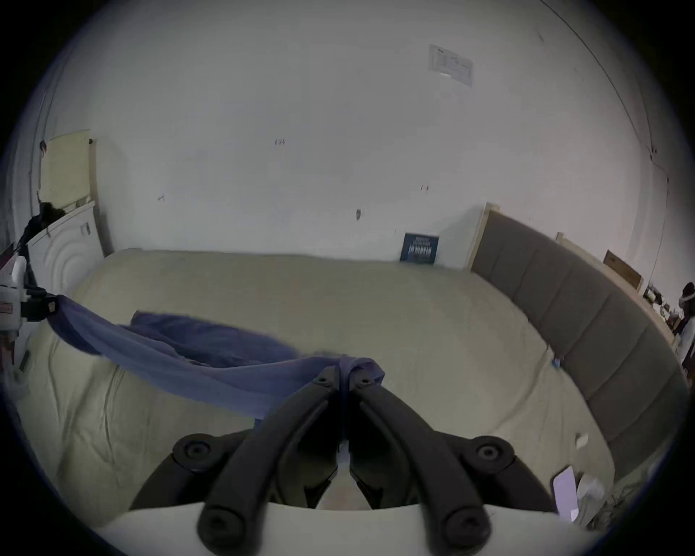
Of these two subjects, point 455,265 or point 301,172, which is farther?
point 455,265

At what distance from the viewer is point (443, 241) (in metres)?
0.93

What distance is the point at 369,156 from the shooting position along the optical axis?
72.3 centimetres

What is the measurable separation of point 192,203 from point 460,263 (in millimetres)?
1368

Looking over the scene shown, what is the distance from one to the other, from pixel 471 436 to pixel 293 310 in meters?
0.50

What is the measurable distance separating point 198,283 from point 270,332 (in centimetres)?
37.0

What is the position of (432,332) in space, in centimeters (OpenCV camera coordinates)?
(22.2, 14.0, 49.6)

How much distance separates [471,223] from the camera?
2.899ft

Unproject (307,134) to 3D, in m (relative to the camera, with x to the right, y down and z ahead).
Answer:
(-0.153, -0.556, 0.659)

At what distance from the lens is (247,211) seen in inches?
31.10

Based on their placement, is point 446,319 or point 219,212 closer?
point 446,319

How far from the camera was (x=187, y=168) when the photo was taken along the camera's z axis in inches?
25.65

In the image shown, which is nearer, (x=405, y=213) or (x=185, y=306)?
(x=185, y=306)

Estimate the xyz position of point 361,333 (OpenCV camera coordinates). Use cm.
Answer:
(3.2, 13.2, 48.2)

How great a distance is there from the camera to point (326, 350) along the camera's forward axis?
42.3 cm

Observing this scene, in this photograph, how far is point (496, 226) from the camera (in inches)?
28.60

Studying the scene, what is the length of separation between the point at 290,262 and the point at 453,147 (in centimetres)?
86.1

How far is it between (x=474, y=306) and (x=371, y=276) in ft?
1.25

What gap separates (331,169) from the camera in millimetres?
741

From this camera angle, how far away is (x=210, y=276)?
2.093ft

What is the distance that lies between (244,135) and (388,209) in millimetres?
683

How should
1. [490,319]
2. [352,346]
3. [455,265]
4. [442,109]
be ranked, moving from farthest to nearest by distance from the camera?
[455,265] → [442,109] → [490,319] → [352,346]

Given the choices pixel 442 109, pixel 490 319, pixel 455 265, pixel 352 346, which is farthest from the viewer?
pixel 455 265
